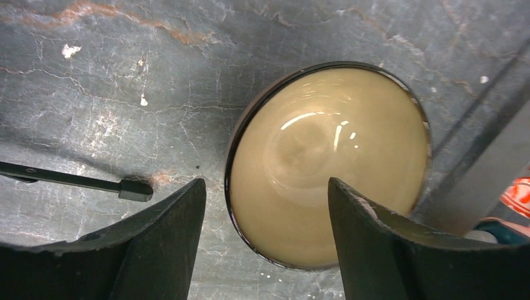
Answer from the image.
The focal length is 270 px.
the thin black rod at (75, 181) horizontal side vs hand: left
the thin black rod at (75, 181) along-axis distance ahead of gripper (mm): 10
